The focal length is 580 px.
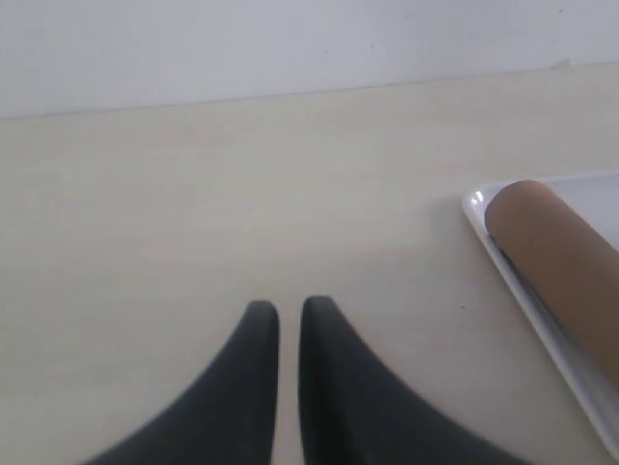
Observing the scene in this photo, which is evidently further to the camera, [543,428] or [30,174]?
[30,174]

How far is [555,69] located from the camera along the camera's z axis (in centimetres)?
68.6

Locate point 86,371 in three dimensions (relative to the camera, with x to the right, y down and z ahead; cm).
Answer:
(-13.2, 8.2, 34.7)

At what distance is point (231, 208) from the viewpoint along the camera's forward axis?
48.4 centimetres

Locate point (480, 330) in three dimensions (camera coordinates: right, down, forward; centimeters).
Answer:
(10.2, 5.8, 35.9)

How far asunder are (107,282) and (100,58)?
1.029 feet

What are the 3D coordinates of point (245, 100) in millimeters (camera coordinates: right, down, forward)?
(-74, -152, 666)

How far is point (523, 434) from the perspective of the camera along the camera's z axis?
30.3 centimetres

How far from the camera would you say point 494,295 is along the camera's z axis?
0.385 m

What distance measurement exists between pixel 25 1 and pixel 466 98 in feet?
1.533

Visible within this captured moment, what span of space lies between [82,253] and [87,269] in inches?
0.82

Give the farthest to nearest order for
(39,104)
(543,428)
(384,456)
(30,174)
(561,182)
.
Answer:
(39,104) > (30,174) > (561,182) > (543,428) > (384,456)

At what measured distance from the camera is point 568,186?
1.566 ft

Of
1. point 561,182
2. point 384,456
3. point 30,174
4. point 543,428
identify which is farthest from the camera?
point 30,174

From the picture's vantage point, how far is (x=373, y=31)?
24.90 inches

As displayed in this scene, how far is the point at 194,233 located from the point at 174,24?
0.884ft

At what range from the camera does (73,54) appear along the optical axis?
2.010 feet

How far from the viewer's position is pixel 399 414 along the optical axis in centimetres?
7.6

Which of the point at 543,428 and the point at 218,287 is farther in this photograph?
the point at 218,287

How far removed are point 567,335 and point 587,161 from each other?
0.720 ft

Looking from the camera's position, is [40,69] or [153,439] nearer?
[153,439]

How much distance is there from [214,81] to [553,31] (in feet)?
1.243

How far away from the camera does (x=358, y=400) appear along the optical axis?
7.9 cm
